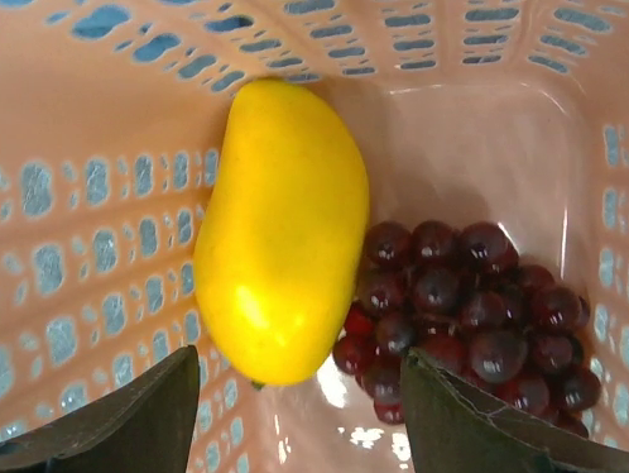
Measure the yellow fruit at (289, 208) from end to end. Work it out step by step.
Real size ≈ 11.0 cm
Edges: (246, 376), (318, 98)
Apparent size = √((318 - 246)² + (376 - 98)²) = 287 px
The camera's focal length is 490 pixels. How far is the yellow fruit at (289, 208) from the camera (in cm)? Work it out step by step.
Distance from the camera = focal length · real size / apparent size = 490 · 11.0 / 287 = 18.8 cm
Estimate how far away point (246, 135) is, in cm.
17.3
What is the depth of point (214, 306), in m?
0.190
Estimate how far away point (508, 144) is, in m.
0.196
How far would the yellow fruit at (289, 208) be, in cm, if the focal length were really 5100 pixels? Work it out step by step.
Distance from the camera = focal length · real size / apparent size = 5100 · 11.0 / 287 = 195.5 cm
